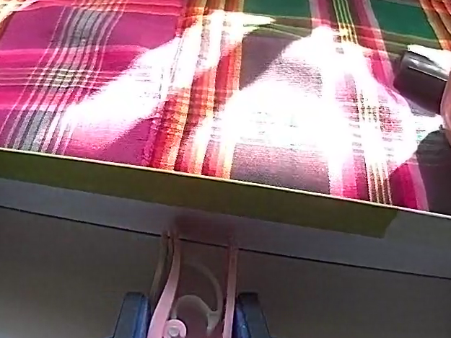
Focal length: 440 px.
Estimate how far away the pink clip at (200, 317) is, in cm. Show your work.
True span ≈ 2.0 cm
Endpoints: (155, 307), (232, 325)
Apparent span = sqrt((232 - 155)^2 + (325 - 307)^2) = 79 px
Distance from the camera = focal length * true span / apparent span = 440 * 2.0 / 79 = 11.1 cm
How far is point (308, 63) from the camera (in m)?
0.19
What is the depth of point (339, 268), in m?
0.14
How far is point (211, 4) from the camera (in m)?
0.23
